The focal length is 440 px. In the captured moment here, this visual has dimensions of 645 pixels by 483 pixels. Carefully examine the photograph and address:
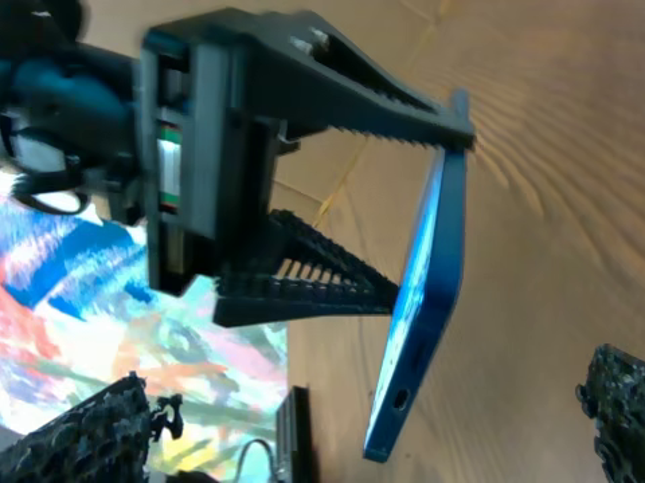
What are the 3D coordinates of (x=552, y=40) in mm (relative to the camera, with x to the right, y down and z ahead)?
(222, -193, 402)

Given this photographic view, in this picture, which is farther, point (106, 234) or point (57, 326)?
point (57, 326)

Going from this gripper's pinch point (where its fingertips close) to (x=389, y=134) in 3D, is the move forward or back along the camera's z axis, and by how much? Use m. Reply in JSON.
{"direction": "forward", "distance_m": 0.038}

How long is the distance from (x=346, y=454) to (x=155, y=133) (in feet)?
1.383

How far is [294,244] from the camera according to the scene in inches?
8.26

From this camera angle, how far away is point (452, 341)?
37.0cm

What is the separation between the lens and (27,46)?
0.161 metres

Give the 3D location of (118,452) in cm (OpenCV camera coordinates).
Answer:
(-3.9, 4.1, 8.7)

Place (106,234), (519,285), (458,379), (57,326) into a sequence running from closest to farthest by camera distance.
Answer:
(519,285)
(458,379)
(106,234)
(57,326)

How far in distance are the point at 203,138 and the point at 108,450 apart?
0.085 m

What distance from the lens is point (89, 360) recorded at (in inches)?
39.94

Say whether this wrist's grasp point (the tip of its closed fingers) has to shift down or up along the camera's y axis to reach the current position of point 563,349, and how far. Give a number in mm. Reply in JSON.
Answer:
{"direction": "down", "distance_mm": 34}

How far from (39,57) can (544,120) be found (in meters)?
0.363

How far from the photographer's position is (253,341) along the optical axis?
1.016 metres

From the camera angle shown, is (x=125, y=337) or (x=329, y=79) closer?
(x=329, y=79)

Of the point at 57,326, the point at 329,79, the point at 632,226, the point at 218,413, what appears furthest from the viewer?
the point at 218,413

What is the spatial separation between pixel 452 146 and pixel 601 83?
0.269m

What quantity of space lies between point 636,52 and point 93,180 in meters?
0.362

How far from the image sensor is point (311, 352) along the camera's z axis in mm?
662

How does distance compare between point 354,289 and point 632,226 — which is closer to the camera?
point 354,289

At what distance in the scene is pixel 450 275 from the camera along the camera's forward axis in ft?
0.307

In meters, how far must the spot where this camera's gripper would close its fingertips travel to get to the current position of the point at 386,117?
0.081

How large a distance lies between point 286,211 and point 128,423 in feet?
0.469

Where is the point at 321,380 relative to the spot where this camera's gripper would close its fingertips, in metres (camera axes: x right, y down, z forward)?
(-0.006, 0.152, 0.493)

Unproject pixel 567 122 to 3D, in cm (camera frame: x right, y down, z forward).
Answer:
(20.1, -9.7, 34.1)

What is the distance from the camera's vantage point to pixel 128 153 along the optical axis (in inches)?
5.97

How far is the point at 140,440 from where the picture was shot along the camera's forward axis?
0.310 ft
